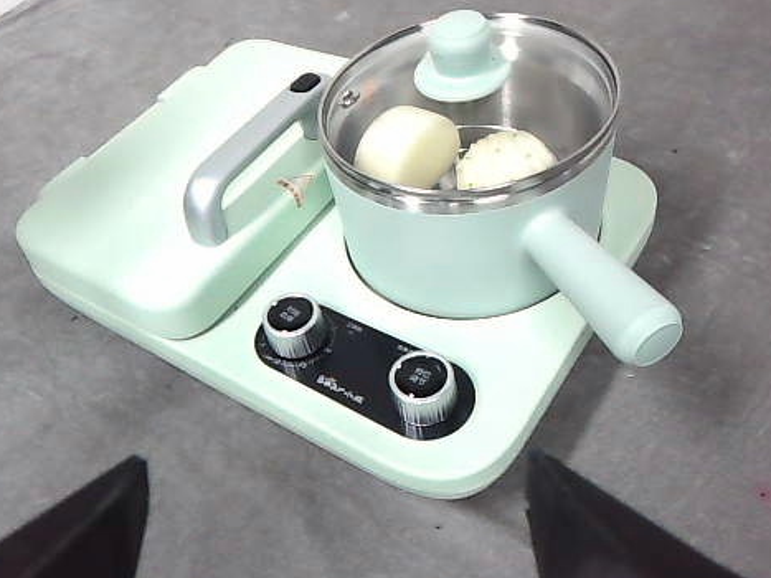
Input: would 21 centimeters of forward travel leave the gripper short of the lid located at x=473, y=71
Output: Yes
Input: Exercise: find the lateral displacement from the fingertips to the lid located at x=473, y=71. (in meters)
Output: It's 0.069 meters to the right.
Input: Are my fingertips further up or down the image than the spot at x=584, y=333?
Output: The fingertips are further down in the image.
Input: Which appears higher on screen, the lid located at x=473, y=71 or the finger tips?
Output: The lid located at x=473, y=71 is higher in the 2D image.
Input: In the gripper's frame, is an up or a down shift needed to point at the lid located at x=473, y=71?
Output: It's up.
